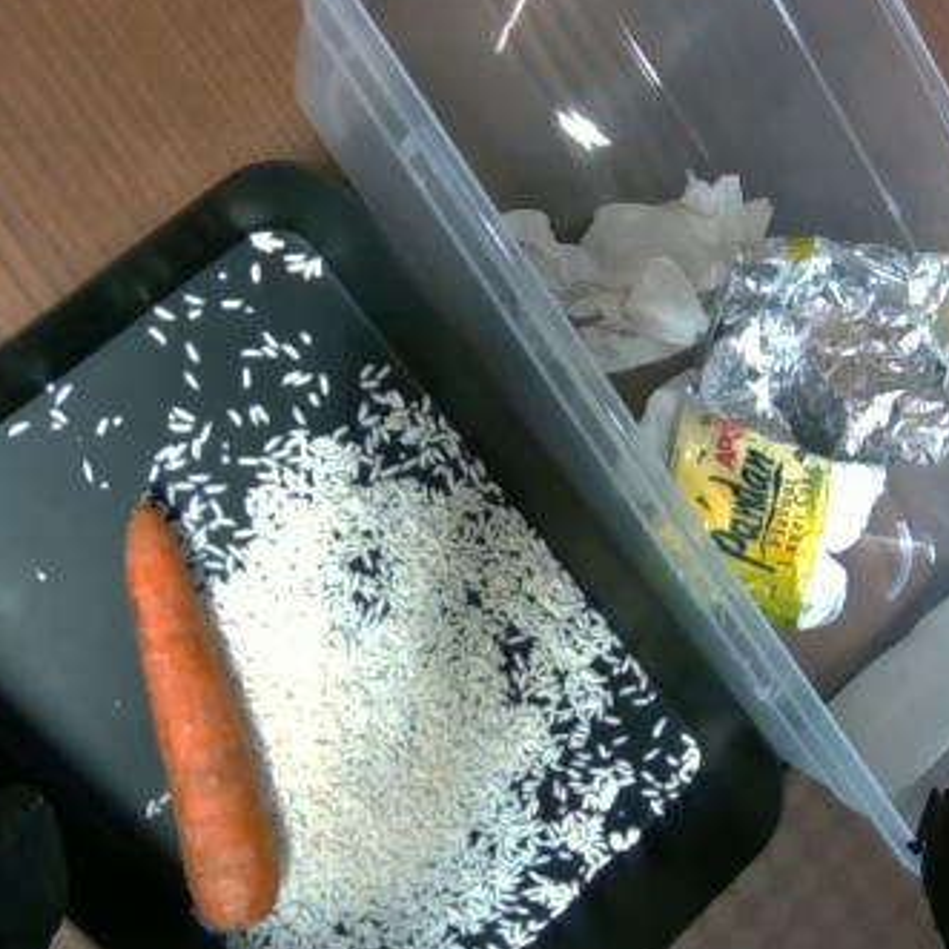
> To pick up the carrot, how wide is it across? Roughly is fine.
Measured across, the carrot comes to 24 millimeters.
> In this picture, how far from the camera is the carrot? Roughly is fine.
The distance from the camera to the carrot is 273 millimeters.
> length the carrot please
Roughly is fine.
The actual length of the carrot is close to 127 millimeters.
